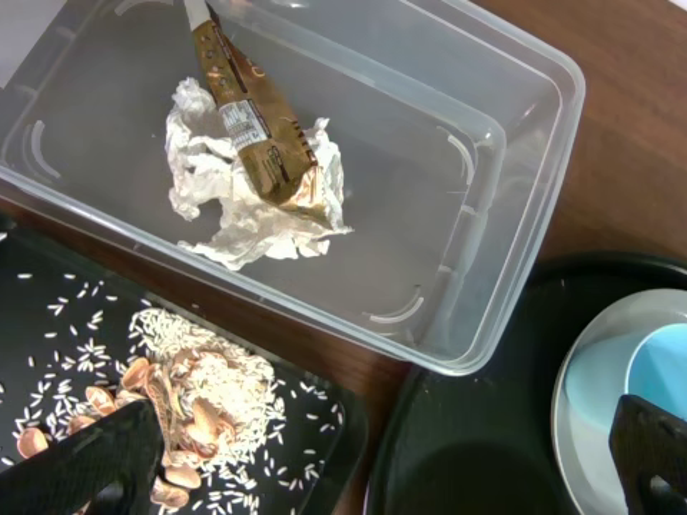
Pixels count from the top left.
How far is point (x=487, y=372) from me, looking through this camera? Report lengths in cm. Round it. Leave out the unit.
31
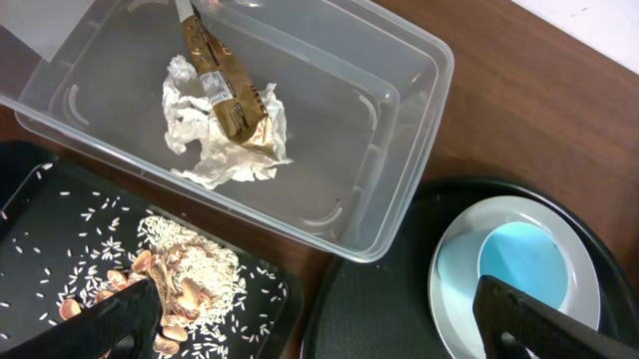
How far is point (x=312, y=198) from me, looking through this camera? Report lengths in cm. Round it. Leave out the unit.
32
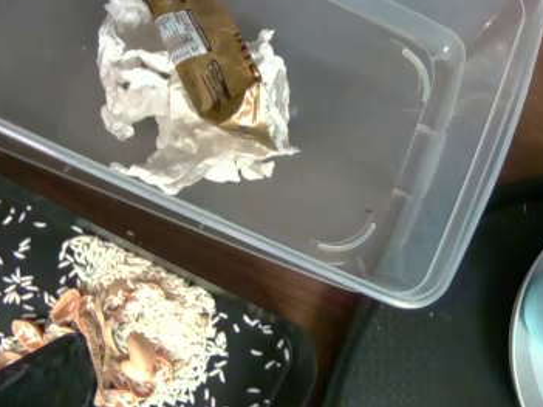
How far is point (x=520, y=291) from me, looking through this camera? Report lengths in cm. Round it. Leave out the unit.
31
